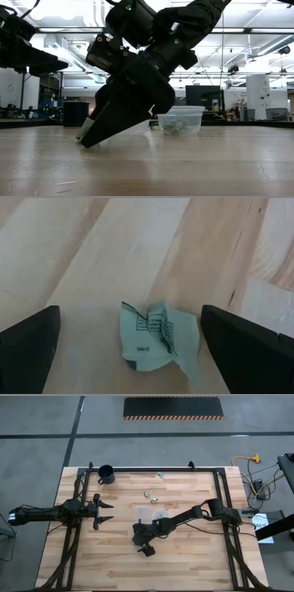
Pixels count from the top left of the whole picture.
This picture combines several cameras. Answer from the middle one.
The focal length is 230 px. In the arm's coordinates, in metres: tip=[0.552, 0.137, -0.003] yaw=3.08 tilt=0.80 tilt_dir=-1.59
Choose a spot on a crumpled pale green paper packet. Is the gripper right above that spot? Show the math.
Crumpled pale green paper packet: at (158, 334)
Where the gripper would land: (136, 318)
Error right in the image ≈ 0.009 m
Error up in the image ≈ -0.009 m
Image right, in the arm's axes = (cos(yaw), sin(yaw)) = (cos(3.08), sin(3.08)) = (-0.998, 0.062)
Image up, in the arm's axes = (-sin(yaw), cos(yaw)) = (-0.062, -0.998)
Move = error right × image right + error up × image up = 0.009 × (-0.998, 0.062) + (-0.009) × (-0.062, -0.998) = (-0.008, 0.010) m
Target = tip + move = (0.552, 0.137) + (-0.008, 0.010) = (0.544, 0.147) m
Length of the move = √((-0.008)² + 0.010²) = 0.013 m
Lined up (within 0.02 m)? 0.013 < 0.02, so yes
